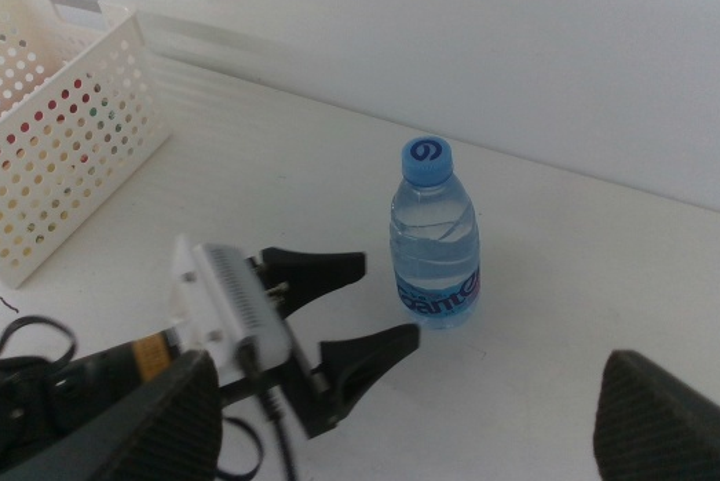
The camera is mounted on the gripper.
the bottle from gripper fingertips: 29.0 cm
